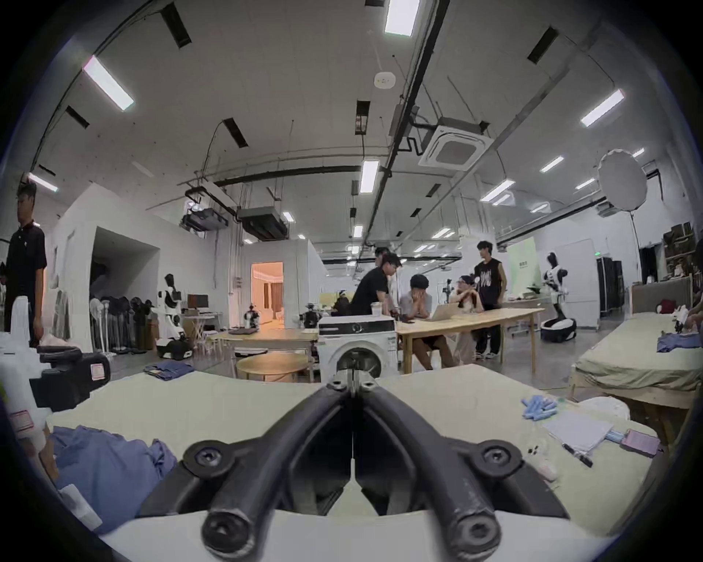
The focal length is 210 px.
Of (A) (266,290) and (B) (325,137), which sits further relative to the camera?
(A) (266,290)

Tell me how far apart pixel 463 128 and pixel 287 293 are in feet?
20.351

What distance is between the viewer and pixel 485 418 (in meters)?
0.489

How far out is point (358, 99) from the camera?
3.505 m

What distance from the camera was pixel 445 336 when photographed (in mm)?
2198

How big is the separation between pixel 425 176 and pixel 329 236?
5.192m

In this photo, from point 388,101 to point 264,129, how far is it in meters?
3.143

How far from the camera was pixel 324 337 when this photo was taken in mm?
1496

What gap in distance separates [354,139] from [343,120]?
74.1 cm

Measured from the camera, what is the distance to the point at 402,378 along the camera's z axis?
3.336 feet

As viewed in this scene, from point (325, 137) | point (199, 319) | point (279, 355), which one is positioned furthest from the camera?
point (325, 137)

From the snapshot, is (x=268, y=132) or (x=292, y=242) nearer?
(x=268, y=132)

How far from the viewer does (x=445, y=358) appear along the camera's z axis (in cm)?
205.9

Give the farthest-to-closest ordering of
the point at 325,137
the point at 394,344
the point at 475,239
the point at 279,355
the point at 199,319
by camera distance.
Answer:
1. the point at 475,239
2. the point at 325,137
3. the point at 199,319
4. the point at 279,355
5. the point at 394,344

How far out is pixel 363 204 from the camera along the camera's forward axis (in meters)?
8.914

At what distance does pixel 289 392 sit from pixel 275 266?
634.9 cm

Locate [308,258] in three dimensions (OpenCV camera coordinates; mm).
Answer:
(-1413, -754, 6668)

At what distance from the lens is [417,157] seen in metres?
5.694

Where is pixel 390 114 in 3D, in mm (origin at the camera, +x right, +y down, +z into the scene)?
(946, -4083, 3972)

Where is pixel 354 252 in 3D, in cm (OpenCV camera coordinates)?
(14.2, -130.0, 927.5)

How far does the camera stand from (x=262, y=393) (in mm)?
846

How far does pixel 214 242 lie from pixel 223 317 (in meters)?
2.405
